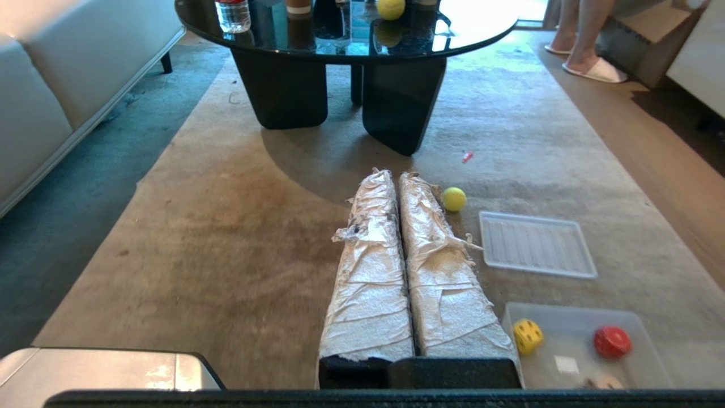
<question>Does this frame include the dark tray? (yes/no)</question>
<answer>No</answer>
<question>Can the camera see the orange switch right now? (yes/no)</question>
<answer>No</answer>
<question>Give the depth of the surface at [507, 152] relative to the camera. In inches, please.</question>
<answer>49.1</answer>
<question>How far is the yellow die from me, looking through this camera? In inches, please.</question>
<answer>28.7</answer>
